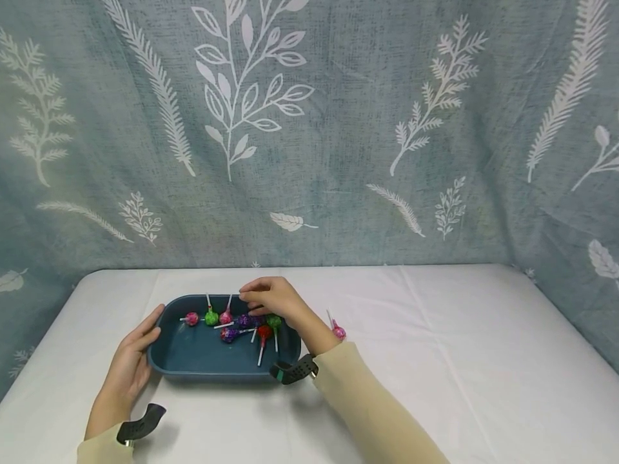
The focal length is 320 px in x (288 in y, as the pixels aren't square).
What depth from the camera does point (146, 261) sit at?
0.70m

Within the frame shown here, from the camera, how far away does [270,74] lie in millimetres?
460

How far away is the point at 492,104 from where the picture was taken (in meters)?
0.50

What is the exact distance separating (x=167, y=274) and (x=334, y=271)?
387mm

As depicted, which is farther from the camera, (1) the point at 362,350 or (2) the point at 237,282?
(2) the point at 237,282

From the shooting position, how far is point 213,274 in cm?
72.4

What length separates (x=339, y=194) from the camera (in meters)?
0.62

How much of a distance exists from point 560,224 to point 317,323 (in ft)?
1.62

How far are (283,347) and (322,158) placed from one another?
38.0 centimetres

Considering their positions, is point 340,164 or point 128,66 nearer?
point 128,66

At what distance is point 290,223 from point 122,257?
1.310 feet

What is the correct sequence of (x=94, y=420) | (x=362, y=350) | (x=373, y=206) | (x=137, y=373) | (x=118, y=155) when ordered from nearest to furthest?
1. (x=94, y=420)
2. (x=137, y=373)
3. (x=118, y=155)
4. (x=362, y=350)
5. (x=373, y=206)

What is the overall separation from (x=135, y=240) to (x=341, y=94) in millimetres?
517

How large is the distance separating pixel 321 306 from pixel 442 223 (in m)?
0.31

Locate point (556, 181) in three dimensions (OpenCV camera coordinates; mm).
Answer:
(416, -95, 594)

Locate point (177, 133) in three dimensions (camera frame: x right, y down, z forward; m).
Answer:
(-0.213, -0.178, 0.496)

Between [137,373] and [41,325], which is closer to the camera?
[137,373]

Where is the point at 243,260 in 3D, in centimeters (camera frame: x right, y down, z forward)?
(-15.3, 7.3, 72.4)

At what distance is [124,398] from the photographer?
42.5 centimetres

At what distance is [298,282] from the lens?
705 millimetres

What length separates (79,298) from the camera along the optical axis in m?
0.63

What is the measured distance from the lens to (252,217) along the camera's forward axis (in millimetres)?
634

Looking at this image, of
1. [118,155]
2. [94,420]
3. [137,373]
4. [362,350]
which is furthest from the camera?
[362,350]
